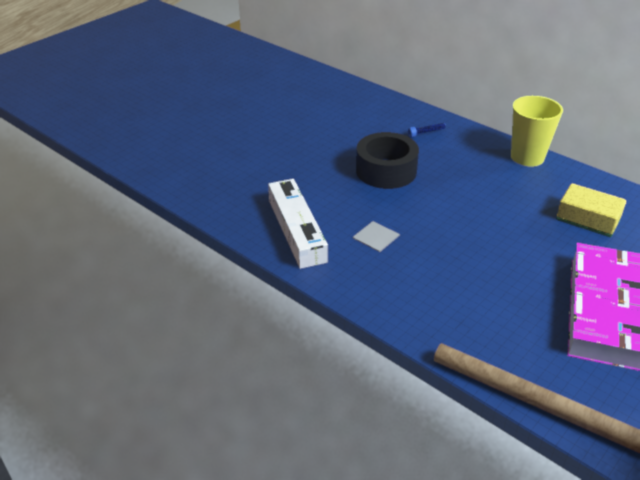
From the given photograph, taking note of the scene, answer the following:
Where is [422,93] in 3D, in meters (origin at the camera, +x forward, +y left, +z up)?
(1.868, -0.265, 0.379)

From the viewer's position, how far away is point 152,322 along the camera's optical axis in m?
2.25

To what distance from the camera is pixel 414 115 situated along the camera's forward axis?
143.1 cm

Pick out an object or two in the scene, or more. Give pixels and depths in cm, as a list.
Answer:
- sponge [590,210]: 112.5 cm

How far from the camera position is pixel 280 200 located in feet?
3.78

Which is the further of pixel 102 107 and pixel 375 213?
pixel 102 107

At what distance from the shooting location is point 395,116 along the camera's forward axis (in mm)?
1428

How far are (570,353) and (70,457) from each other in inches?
55.62

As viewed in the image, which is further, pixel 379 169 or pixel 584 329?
pixel 379 169

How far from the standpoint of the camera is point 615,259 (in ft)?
3.41

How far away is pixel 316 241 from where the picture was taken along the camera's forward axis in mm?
1073

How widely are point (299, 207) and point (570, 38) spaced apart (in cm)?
77.9

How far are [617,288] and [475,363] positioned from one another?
9.79 inches

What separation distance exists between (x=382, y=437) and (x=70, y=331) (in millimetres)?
1011

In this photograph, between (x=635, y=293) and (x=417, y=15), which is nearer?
(x=635, y=293)

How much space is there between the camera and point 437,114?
1.43m

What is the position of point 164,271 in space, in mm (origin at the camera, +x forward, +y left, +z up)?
(2433, 523, -106)

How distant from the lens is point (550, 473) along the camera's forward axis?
6.011 ft
